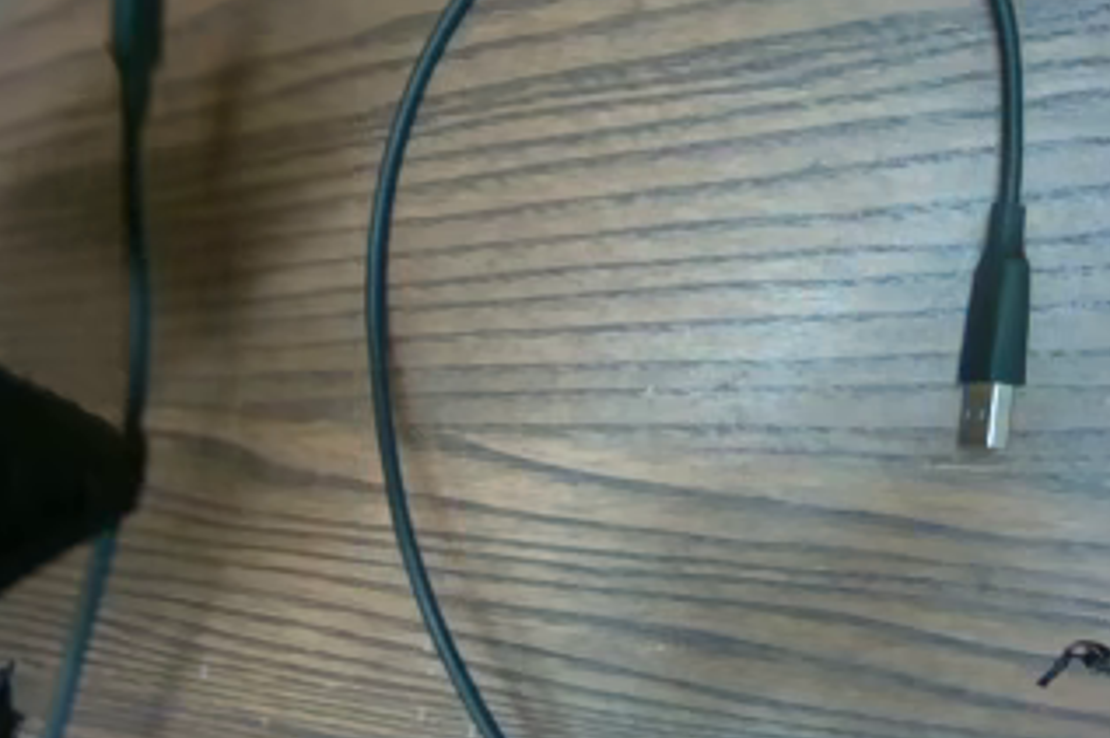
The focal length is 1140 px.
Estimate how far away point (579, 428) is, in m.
0.256
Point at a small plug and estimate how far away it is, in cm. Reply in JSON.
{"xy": [992, 351], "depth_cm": 22.3}
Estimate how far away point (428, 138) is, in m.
0.273
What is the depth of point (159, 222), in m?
0.294
